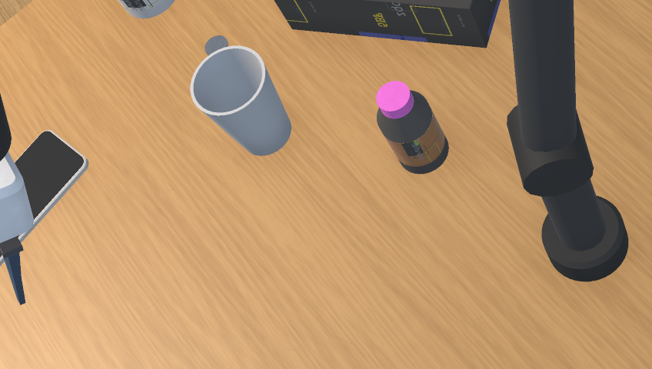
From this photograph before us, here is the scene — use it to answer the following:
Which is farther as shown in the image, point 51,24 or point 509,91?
point 51,24

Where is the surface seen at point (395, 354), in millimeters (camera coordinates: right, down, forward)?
(60, 145, 1165)

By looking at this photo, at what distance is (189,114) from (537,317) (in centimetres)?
42.1

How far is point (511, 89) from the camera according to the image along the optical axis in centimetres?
124.6

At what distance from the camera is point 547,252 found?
3.704ft

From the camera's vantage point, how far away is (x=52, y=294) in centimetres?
130.9

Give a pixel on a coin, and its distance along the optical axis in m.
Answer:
(215, 44), 1.380 m

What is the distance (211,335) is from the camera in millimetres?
1232

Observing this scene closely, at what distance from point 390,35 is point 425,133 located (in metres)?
0.160

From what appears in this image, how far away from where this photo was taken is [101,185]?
4.426 feet

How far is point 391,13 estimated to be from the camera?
126.9 cm

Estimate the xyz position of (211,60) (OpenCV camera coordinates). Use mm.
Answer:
(-105, -114, 1252)

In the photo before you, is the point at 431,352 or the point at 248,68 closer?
the point at 431,352

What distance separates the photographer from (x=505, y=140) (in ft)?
4.016

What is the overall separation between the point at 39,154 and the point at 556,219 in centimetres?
56.7

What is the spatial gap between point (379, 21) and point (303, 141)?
13.5 cm

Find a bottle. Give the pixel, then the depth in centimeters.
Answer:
[410,128], 117.3 centimeters

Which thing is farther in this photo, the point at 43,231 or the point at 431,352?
the point at 43,231

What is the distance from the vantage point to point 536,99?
91.2 centimetres
